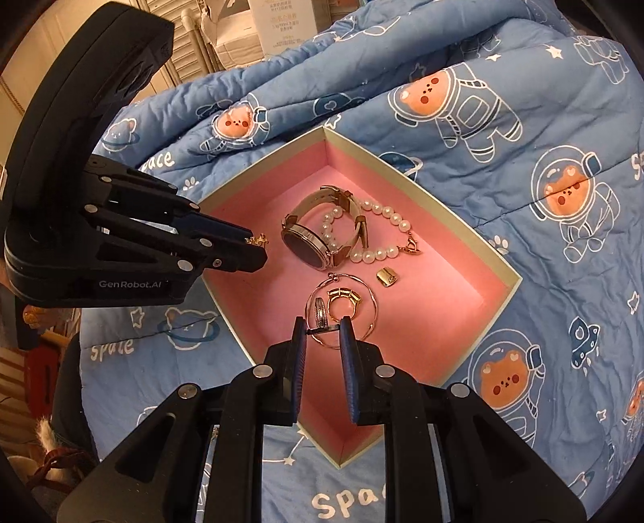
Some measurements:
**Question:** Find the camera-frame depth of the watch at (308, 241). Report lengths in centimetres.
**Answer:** 15.8 cm

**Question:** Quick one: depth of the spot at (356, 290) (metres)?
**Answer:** 0.177 m

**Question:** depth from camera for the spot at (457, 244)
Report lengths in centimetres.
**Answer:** 15.3 cm

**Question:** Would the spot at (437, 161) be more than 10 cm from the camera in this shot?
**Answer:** Yes

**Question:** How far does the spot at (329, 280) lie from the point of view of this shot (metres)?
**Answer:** 0.181 m

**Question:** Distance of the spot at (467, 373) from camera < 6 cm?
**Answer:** No

